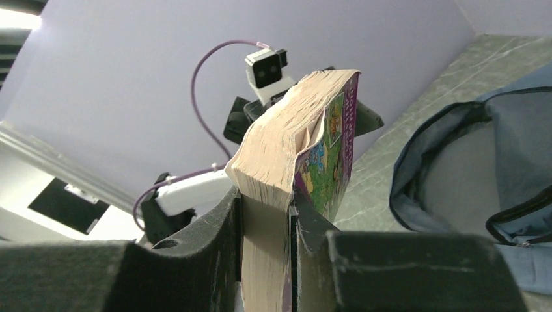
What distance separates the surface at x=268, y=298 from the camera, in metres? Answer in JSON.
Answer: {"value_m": 0.138}
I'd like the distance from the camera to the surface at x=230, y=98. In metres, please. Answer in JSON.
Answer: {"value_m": 0.769}
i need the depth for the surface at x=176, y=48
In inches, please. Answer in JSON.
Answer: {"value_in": 28.0}
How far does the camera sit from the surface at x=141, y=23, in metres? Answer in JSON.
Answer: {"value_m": 0.681}
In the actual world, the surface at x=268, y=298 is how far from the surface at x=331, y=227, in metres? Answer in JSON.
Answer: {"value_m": 0.073}
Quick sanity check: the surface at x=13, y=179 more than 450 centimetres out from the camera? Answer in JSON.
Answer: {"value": false}
